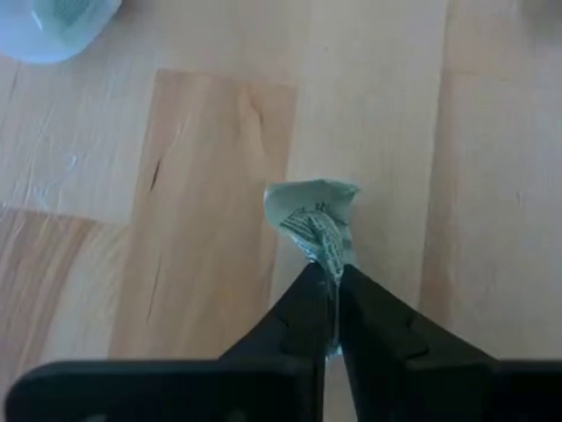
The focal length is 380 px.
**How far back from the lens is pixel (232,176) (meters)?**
0.112

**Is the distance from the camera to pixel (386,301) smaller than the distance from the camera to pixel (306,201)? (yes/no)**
yes

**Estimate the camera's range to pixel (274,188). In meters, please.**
0.109

